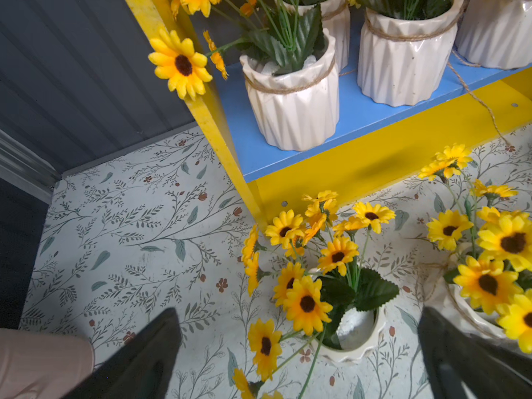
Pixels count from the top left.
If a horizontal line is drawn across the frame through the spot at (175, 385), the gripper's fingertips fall above it.
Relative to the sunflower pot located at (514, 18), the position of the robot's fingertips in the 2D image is lower.
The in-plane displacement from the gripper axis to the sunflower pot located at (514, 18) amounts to 0.215 m to the right and 0.113 m up.
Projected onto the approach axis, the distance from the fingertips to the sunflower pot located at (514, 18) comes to 0.221 m.
